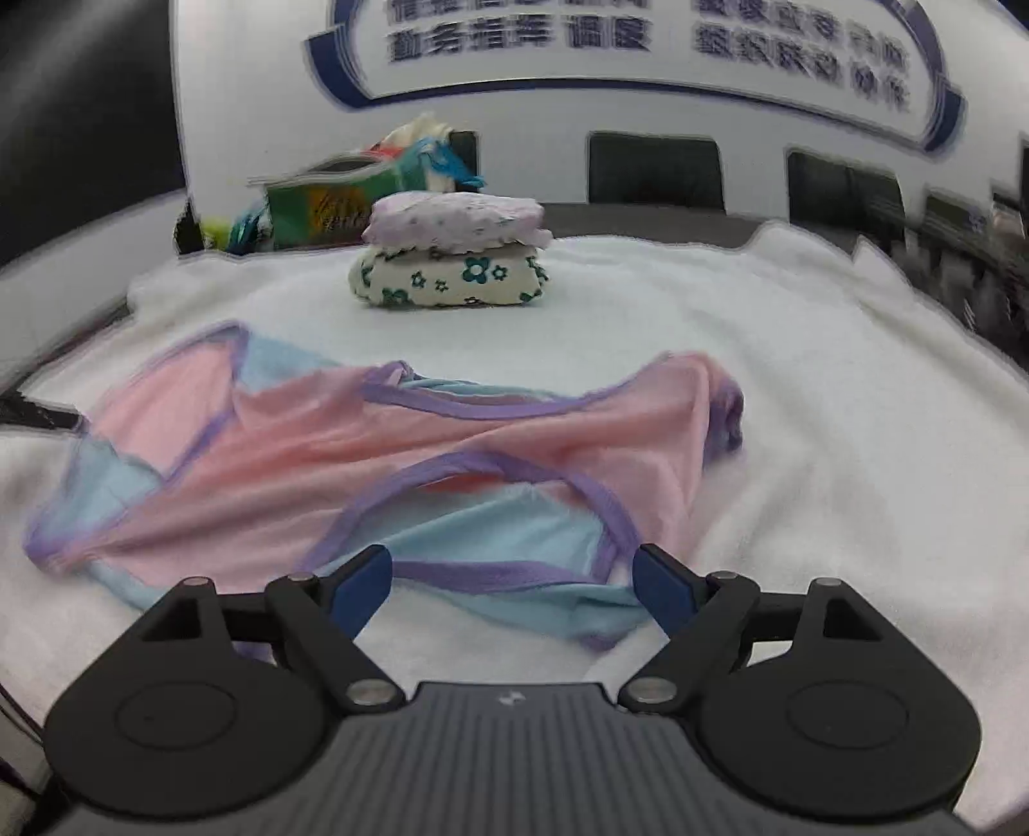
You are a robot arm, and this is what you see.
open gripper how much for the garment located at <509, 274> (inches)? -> 1.8
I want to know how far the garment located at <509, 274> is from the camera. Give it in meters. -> 0.401
